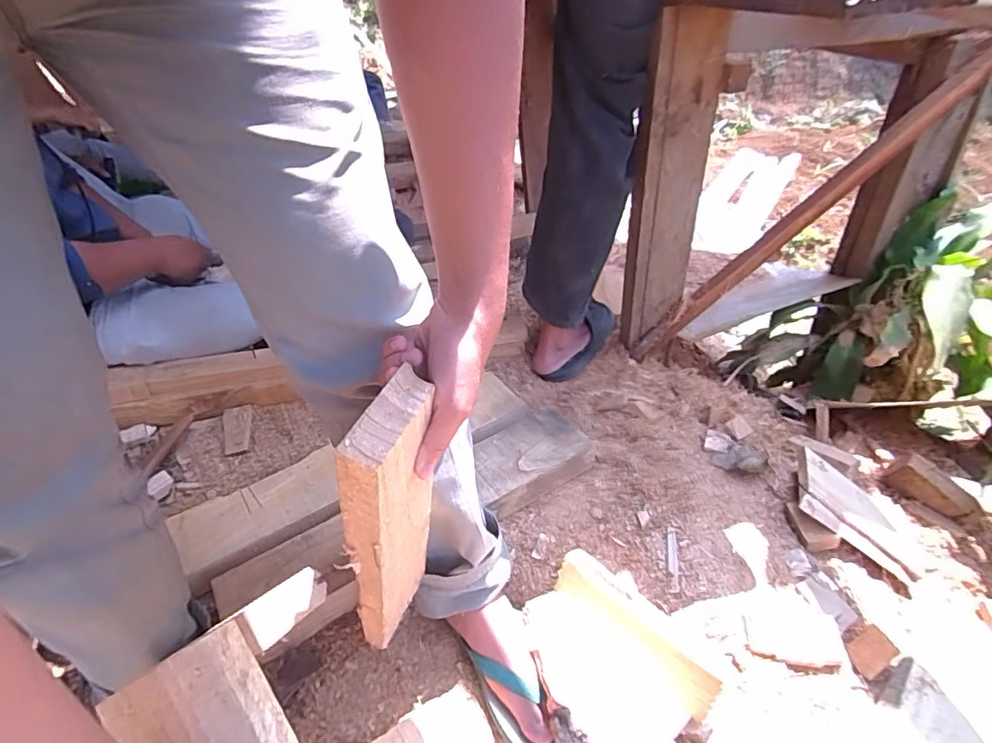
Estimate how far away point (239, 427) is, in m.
0.997
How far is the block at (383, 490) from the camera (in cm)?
45.2
